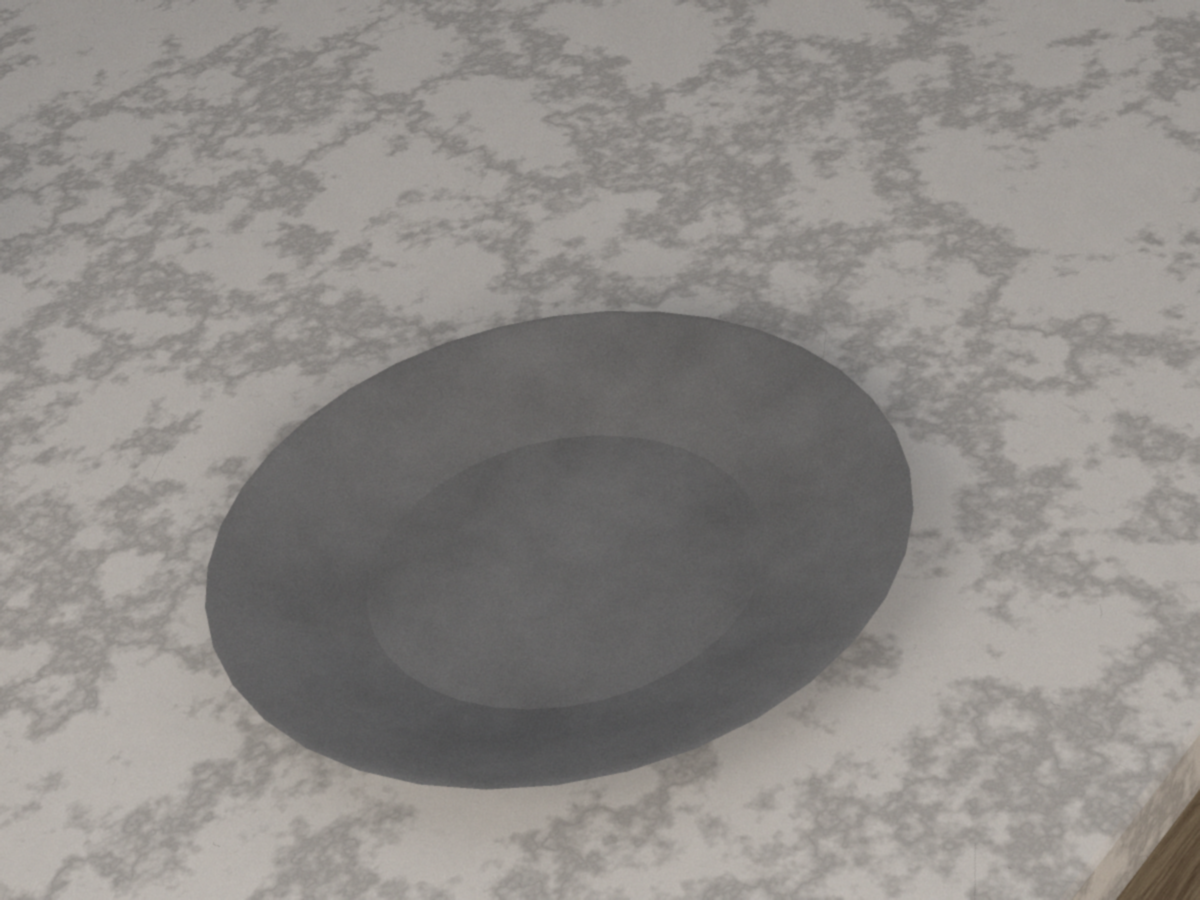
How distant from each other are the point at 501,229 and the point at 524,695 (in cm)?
29.7

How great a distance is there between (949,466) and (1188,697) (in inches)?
5.37

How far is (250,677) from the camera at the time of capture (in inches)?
26.17

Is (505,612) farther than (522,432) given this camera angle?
No

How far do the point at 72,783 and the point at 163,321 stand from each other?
27.2cm

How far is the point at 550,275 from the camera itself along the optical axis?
2.840 feet

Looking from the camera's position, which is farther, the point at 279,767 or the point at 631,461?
the point at 631,461

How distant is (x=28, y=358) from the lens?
880mm

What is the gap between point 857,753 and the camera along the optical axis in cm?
62.8

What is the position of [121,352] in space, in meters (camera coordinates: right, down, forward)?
(-0.206, -0.042, 0.872)

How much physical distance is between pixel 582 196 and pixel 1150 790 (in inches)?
16.38

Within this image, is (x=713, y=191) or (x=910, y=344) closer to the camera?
(x=910, y=344)

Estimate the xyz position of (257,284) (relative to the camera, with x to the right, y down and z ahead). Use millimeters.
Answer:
(-152, -73, 898)

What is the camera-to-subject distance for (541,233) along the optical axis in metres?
0.893

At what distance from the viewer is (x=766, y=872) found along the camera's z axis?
59.7cm

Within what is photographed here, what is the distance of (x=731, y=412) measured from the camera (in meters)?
0.754

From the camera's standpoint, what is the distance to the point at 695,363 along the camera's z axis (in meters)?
0.771
